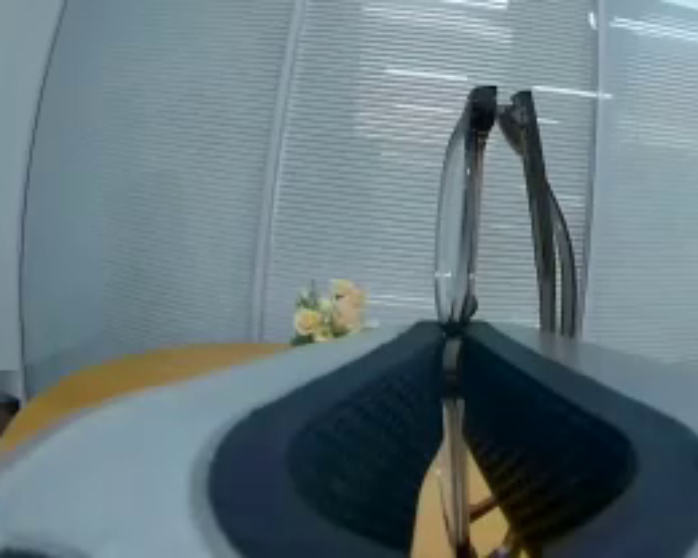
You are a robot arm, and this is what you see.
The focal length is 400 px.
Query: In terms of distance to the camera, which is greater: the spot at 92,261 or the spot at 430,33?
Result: Between the spot at 92,261 and the spot at 430,33, the object deeper in the scene is the spot at 92,261.
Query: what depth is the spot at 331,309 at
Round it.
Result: The spot at 331,309 lies at roughly 29 inches from the camera.
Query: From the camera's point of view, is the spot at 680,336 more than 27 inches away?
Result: yes
